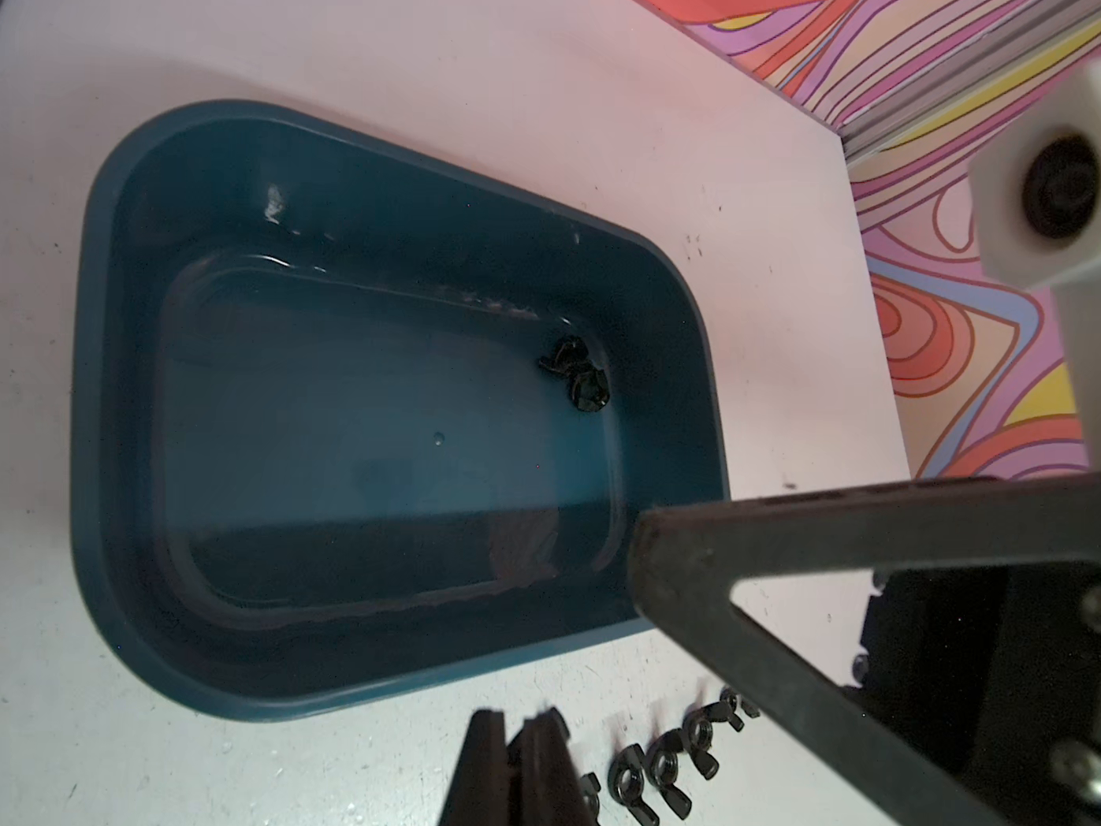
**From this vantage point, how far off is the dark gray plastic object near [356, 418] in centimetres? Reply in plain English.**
That's 22.0 cm.

